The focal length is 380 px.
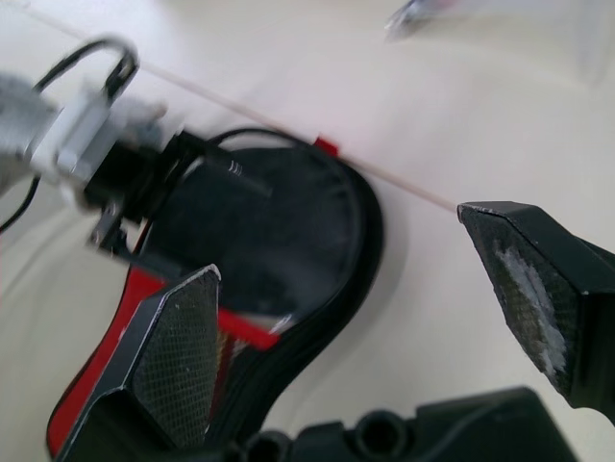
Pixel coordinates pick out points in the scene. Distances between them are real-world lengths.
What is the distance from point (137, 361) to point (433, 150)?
0.317 m

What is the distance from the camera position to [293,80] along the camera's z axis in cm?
37.6

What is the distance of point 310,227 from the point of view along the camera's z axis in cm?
27.7

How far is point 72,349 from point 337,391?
20.0 cm

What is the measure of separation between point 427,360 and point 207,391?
18.9 centimetres

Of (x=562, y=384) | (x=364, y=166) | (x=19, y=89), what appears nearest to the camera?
(x=562, y=384)

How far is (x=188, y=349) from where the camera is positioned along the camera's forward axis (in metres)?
0.081

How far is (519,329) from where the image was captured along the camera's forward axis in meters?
0.081

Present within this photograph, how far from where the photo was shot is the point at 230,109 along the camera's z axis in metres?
0.352

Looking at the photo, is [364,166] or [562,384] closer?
[562,384]

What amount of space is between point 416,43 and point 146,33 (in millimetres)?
297

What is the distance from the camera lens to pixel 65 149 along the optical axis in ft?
0.686

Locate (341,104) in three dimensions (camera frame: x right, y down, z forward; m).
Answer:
(0.037, -0.120, 0.359)

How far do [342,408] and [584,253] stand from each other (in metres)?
0.189

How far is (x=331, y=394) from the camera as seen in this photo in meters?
0.226

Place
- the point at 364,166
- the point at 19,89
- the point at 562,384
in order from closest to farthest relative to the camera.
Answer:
the point at 562,384 < the point at 19,89 < the point at 364,166

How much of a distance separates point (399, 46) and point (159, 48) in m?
0.257

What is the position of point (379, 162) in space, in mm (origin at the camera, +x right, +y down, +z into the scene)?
(65, -58, 322)

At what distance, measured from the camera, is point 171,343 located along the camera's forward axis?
7.6cm

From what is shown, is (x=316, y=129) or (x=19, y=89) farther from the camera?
(x=316, y=129)

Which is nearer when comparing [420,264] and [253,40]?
[420,264]

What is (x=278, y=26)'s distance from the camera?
42.6 cm

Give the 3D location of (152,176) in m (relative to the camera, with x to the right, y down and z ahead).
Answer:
(-0.100, -0.036, 0.252)
